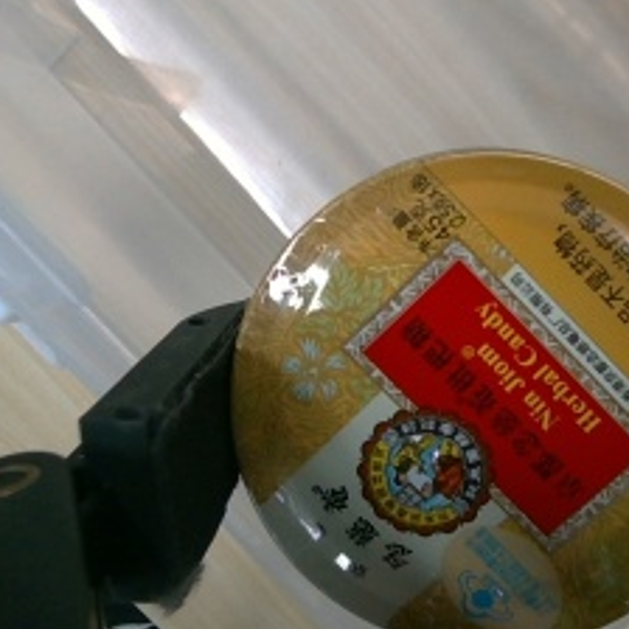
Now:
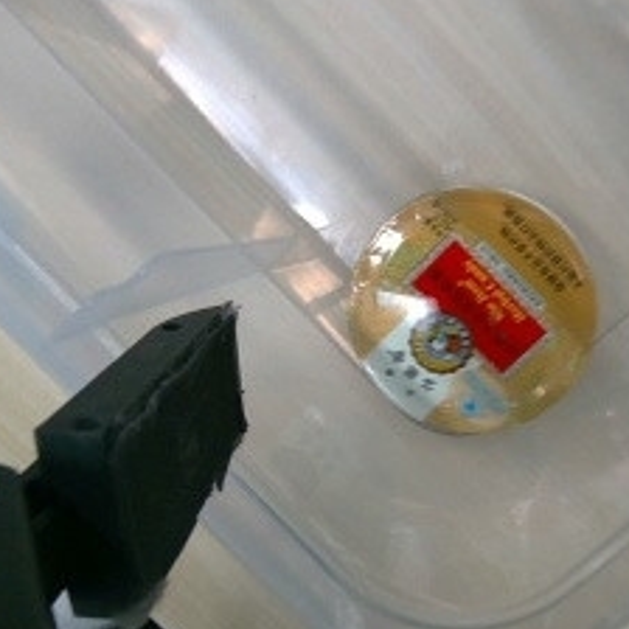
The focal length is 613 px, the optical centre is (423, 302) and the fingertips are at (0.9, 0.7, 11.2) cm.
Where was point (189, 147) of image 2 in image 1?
[213, 200]
